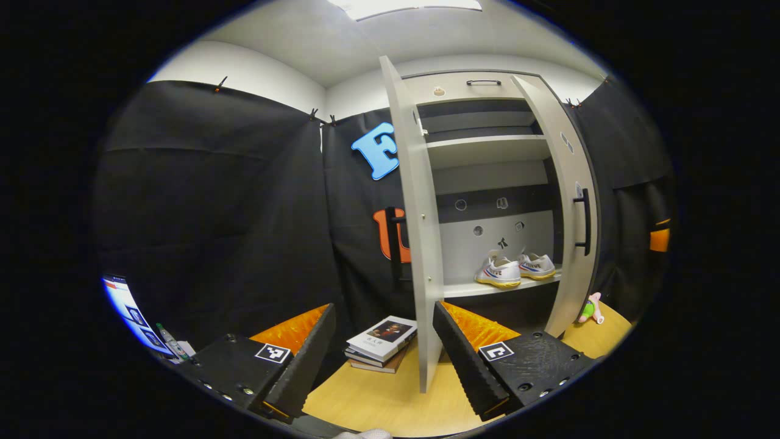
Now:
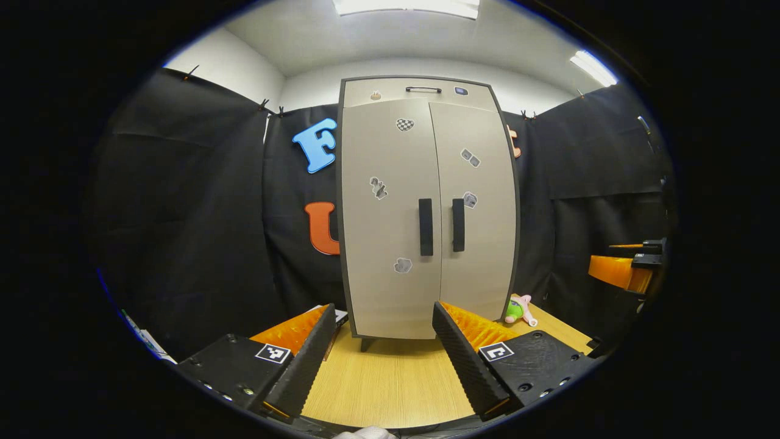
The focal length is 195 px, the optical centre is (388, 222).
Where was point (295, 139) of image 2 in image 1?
[354, 146]
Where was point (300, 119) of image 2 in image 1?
[355, 126]
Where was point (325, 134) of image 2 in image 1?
[385, 139]
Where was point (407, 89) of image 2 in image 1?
[468, 83]
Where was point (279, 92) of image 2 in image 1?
[324, 102]
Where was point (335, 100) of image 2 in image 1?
[386, 103]
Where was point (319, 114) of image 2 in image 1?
[373, 119]
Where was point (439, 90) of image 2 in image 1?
[498, 82]
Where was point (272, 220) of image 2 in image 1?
[339, 230]
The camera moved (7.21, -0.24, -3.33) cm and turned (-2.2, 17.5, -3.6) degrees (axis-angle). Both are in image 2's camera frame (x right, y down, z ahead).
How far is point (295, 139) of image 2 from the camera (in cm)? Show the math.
Same point in image 1: (354, 146)
Lens distortion: too large to triangulate
Depth ~ 94.4 cm
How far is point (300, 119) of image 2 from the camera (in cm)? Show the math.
Same point in image 1: (355, 126)
Lens distortion: too large to triangulate
Depth ~ 93.7 cm
